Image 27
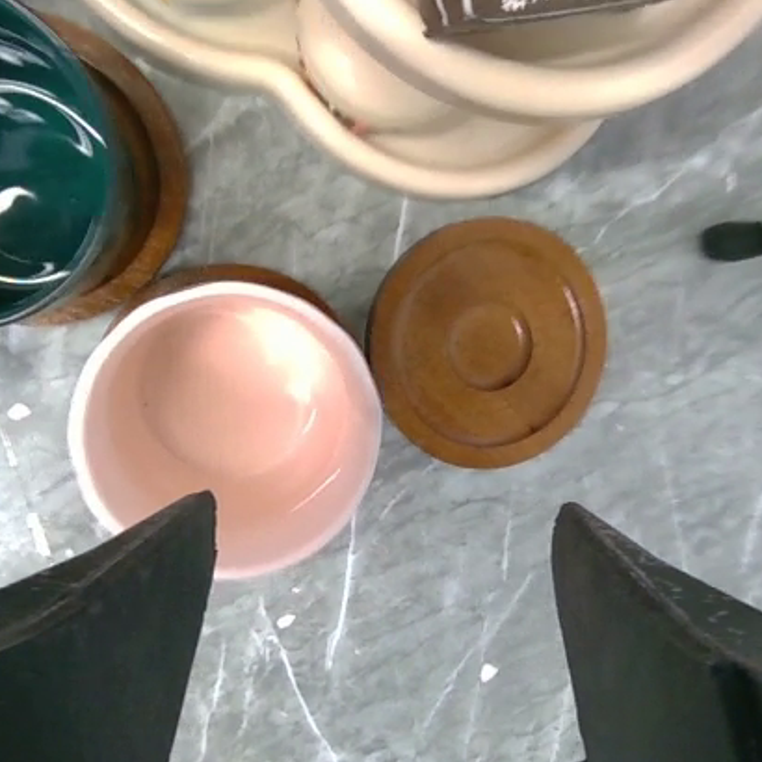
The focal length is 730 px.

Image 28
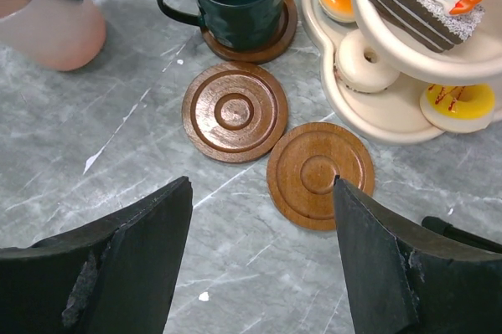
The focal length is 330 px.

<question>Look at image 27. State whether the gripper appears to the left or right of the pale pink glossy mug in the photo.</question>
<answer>right</answer>
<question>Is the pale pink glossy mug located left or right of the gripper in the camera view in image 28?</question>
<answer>left</answer>
